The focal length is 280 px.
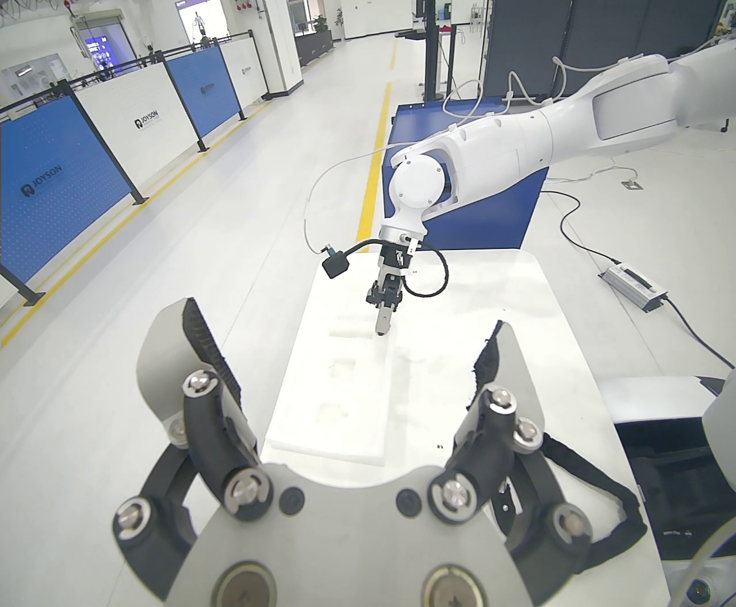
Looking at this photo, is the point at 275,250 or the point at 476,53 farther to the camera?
the point at 476,53

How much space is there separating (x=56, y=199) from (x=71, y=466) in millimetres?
2250

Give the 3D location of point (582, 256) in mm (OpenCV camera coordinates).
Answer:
(1334, -307, 1540)

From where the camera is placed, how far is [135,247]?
7.478ft

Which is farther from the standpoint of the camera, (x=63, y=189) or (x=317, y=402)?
(x=63, y=189)

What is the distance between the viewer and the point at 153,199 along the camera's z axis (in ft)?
9.656

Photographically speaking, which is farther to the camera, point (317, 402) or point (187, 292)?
point (187, 292)

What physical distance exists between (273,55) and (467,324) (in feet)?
21.813

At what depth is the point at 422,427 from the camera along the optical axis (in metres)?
0.477

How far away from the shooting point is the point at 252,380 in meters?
1.271

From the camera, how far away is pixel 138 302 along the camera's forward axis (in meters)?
1.783

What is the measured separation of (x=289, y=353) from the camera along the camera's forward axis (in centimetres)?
134.9

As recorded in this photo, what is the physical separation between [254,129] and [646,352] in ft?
16.898

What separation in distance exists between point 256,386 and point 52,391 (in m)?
1.219

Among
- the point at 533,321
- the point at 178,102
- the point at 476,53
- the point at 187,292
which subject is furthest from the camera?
the point at 476,53

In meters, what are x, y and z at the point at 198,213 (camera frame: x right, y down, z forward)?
(-1.440, -0.895, 2.527)

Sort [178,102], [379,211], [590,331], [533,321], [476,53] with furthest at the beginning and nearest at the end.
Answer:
[476,53] → [178,102] → [379,211] → [590,331] → [533,321]

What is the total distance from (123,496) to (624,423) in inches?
65.92

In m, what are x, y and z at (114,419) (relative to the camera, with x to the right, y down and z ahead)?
(-1.114, 0.517, 1.227)

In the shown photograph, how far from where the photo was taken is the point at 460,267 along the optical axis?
0.734 metres

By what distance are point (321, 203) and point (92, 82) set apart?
2.603 metres

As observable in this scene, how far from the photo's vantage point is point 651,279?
4.484 feet

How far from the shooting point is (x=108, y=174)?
251.9cm
